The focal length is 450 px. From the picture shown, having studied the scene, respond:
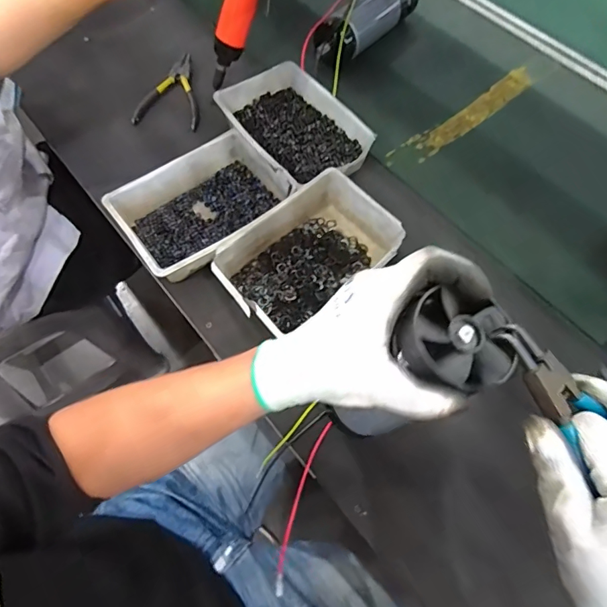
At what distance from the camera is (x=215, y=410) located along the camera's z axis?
34.7 centimetres

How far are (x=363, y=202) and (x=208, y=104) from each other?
324 mm

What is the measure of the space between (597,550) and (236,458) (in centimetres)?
47.2

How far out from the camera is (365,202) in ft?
1.830

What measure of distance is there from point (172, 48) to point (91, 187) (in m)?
0.329

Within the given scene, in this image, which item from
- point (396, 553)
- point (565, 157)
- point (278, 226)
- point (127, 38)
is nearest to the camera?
point (396, 553)

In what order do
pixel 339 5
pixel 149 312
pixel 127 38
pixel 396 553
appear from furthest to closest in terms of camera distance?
pixel 149 312 → pixel 127 38 → pixel 339 5 → pixel 396 553

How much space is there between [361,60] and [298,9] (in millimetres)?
225

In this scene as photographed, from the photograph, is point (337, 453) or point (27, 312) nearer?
point (337, 453)

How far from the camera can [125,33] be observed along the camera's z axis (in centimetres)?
80.7

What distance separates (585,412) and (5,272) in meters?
0.720

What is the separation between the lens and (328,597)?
57.1 cm

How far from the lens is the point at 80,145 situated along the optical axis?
0.661 meters

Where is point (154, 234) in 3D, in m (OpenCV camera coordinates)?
(-0.192, -0.089, 0.577)

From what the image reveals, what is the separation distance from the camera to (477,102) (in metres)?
0.741

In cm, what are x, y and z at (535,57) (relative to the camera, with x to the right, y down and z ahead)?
(40.5, -42.9, 78.8)

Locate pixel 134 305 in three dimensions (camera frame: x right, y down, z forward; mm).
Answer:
(-535, 7, 1412)

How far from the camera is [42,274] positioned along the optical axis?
0.737 m

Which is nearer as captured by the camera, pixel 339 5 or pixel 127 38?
pixel 339 5

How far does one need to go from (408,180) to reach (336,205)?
13.5 centimetres

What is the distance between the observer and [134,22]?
32.19 inches

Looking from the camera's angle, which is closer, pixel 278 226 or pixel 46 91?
pixel 278 226

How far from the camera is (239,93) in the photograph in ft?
2.137
